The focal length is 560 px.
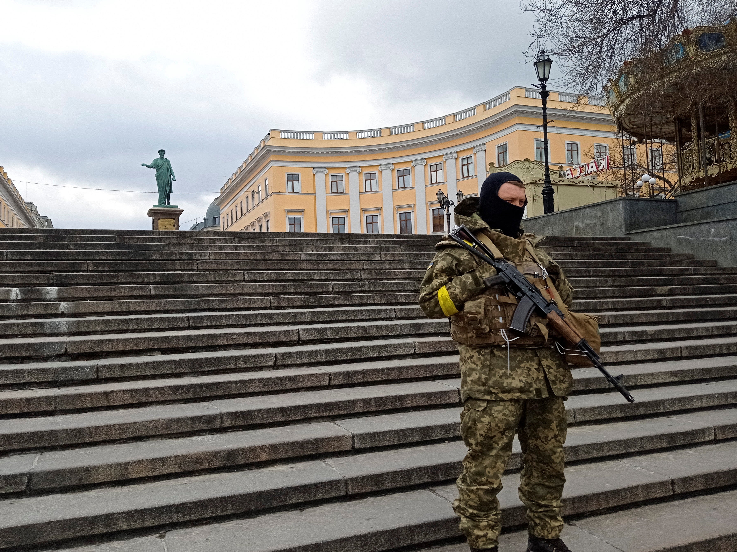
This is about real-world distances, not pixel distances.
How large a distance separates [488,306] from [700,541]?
201 cm

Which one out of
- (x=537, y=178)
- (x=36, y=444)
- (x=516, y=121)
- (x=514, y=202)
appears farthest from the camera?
(x=516, y=121)

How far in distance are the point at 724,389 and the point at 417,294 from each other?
3665 millimetres

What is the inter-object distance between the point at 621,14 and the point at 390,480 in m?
8.34

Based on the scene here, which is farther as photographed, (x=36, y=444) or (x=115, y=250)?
(x=115, y=250)

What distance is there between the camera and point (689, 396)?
5.31m

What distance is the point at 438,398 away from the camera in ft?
16.2

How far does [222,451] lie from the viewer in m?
3.77

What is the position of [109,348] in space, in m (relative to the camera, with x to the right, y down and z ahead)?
(-2.45, 0.69, 5.28)

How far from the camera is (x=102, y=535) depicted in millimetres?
3111

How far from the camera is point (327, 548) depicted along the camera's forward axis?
307cm

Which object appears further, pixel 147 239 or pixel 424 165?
pixel 424 165

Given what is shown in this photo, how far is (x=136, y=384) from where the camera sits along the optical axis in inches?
185

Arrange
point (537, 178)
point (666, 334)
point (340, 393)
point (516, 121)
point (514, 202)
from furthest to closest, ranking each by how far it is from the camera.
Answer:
1. point (516, 121)
2. point (537, 178)
3. point (666, 334)
4. point (340, 393)
5. point (514, 202)

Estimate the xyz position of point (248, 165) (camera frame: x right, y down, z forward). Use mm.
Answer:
(-11861, -10883, 55154)

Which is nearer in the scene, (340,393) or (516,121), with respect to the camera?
(340,393)

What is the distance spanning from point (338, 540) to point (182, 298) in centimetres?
447

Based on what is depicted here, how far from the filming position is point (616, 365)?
20.5 feet

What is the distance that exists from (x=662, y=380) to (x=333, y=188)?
43.6 metres

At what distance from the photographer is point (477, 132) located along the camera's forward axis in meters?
42.6

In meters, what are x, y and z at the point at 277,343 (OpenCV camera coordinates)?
(-0.96, 0.71, 5.91)

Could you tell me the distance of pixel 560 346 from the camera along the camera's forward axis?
2929mm

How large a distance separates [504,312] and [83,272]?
20.6ft
